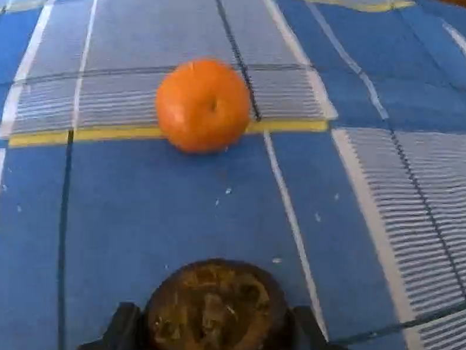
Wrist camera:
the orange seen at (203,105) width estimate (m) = 0.041
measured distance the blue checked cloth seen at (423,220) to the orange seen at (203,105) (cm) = 11.9
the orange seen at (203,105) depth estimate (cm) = 14.2
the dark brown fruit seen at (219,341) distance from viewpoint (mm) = 100
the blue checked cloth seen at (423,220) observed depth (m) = 0.159
